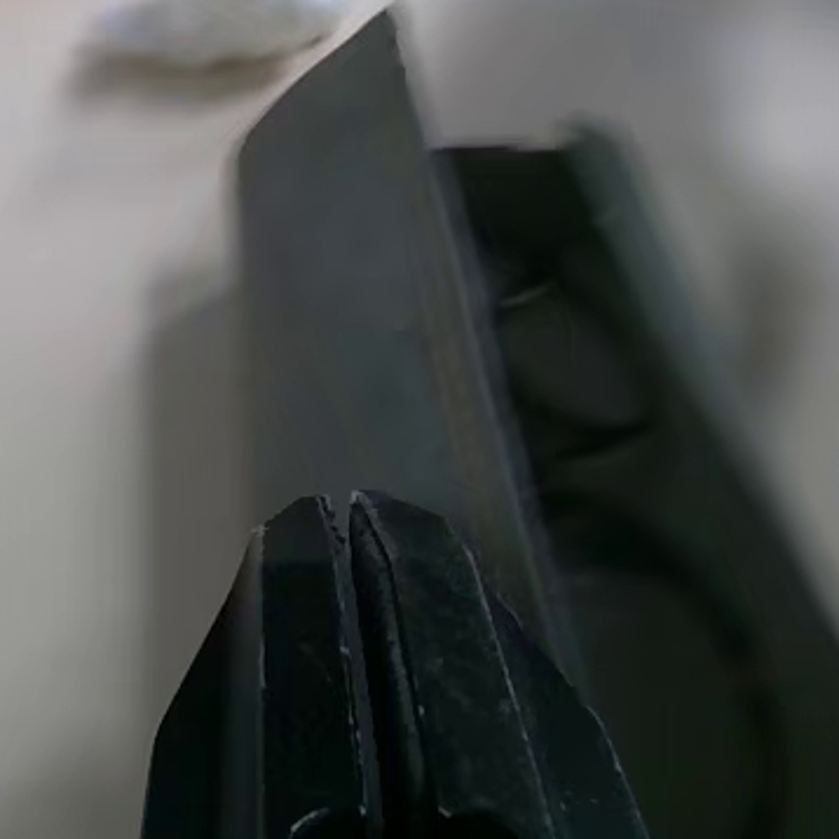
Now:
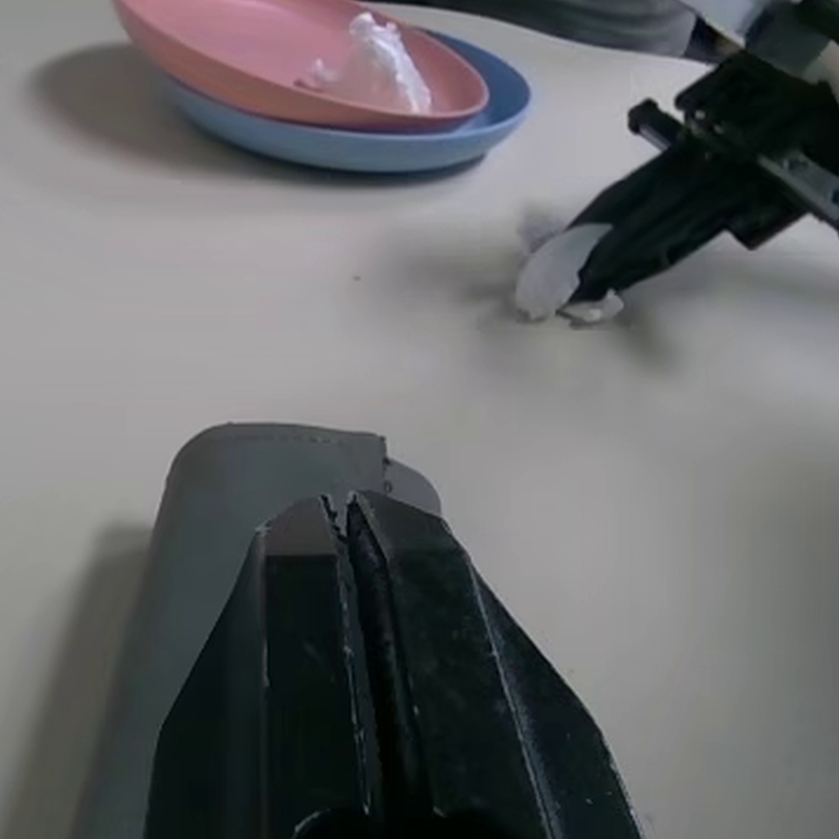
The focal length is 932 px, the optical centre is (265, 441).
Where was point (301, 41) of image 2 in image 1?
out of view
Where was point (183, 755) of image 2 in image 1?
on the gripper
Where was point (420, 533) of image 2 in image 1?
on the gripper
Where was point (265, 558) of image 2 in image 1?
on the gripper
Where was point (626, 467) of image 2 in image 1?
out of view
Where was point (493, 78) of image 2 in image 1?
out of view
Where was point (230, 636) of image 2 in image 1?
on the gripper
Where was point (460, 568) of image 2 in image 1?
on the gripper
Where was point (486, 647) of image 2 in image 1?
on the gripper
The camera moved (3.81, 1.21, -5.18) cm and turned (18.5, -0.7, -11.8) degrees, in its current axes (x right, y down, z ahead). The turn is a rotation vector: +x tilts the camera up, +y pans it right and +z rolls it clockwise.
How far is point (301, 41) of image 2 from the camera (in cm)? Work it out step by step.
In image 1: out of view, so can't triangulate
Estimated depth ≈ 53.6 cm
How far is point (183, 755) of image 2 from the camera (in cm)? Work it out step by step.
In image 1: it moves with the camera, so can't triangulate
Estimated depth ≈ 6.3 cm
